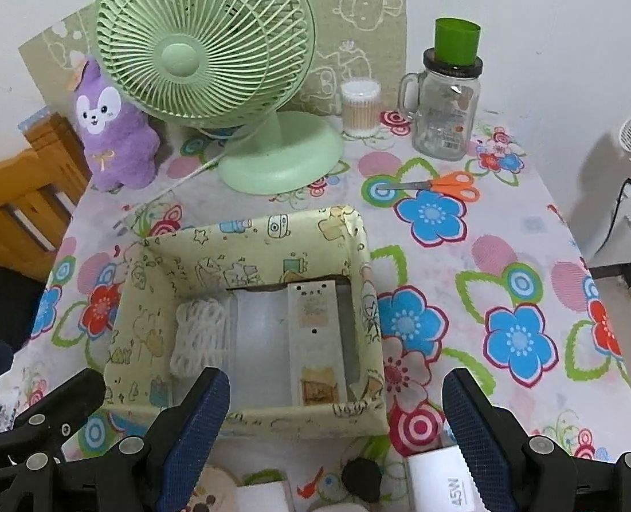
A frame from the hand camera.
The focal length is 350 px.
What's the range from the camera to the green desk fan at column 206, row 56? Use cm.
around 25.2 cm

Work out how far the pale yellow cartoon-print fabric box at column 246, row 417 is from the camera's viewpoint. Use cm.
around 19.0 cm

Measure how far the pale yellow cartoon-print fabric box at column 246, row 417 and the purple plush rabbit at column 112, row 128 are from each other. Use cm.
around 44.2 cm

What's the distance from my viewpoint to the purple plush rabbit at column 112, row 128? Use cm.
around 42.2 cm

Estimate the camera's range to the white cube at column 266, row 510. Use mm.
around 216 mm

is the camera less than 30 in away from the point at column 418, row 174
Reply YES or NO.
YES

